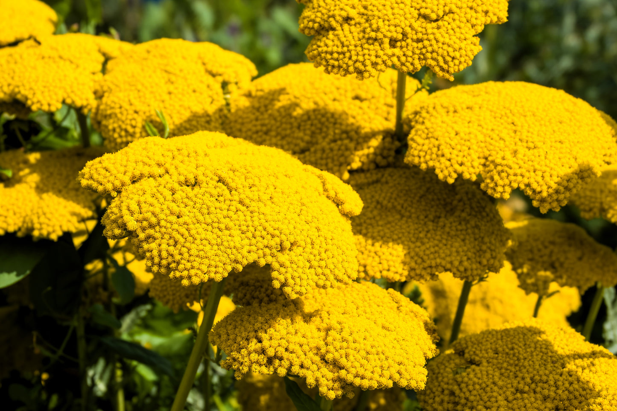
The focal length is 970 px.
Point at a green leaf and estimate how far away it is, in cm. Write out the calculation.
Location: (139, 355)
Edges: (101, 337), (174, 372)
Size in pixels = √((174 − 101)² + (372 − 337)²) = 81 px
Physical size ≈ 3.5 cm
Distance from the camera = focal length × physical size ÷ size in pixels = 970 × 3.5 ÷ 81 = 41.9 cm
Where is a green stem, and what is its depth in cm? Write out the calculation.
Location: (400, 105)
Edges: (399, 142), (402, 72)
Size in pixels = √((402 − 399)² + (142 − 72)²) = 70 px
Physical size ≈ 2.9 cm
Distance from the camera = focal length × physical size ÷ size in pixels = 970 × 2.9 ÷ 70 = 40.2 cm
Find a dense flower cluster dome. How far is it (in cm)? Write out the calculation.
Location: (227, 210)
Edges: (80, 176), (351, 240)
Size in pixels = √((351 − 80)² + (240 − 176)²) = 278 px
Physical size ≈ 9.7 cm
Distance from the camera = focal length × physical size ÷ size in pixels = 970 × 9.7 ÷ 278 = 33.8 cm
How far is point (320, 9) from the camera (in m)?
0.37
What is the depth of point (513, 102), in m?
0.39
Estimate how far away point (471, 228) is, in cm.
38.4
